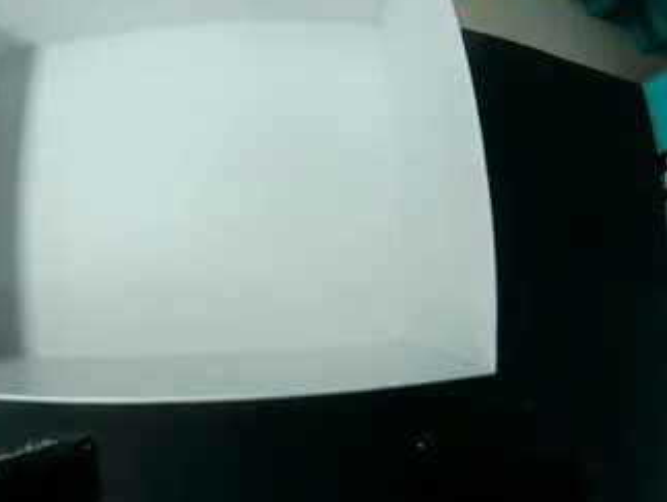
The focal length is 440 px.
Of the spot at (x=193, y=5) and the spot at (x=601, y=91), the camera is closer to the spot at (x=193, y=5).
The Euclidean distance from the spot at (x=606, y=193) to the spot at (x=275, y=153) measures 36.2 cm.
The distance between the lens and the spot at (x=147, y=178) is 33.0 cm.
The spot at (x=606, y=193) is at a depth of 42.0 cm.
Going straight from the spot at (x=601, y=91) to the spot at (x=15, y=294) covers 66.2 cm.
